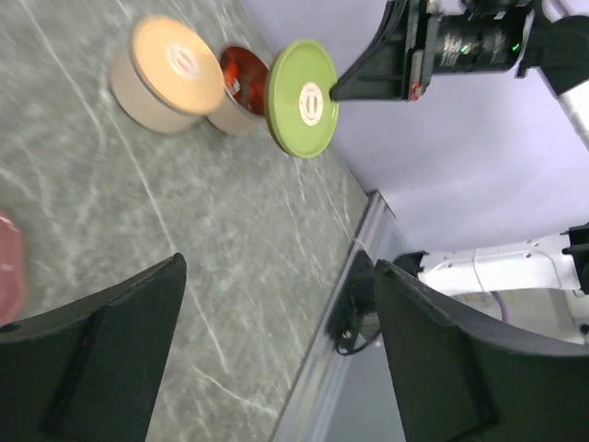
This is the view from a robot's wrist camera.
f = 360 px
To center the gripper on the pink dotted plate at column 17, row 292, go left or right? Answer: Left
Is the fingertip distance to the yellow lid at column 177, row 63 shorter than 20 cm? Write 1 for yes and 0 for no. Answer: 0
If we only count the gripper's forward direction, how far is the green lid at column 301, row 114 from the fingertips? Round it. Answer: Approx. 24 cm
How far is the pink dotted plate in front of your fingers, counting only the direction they point? Round it. Answer: Approx. 5 cm
gripper to the green lid at column 301, row 114: go left or go right? Answer: Right
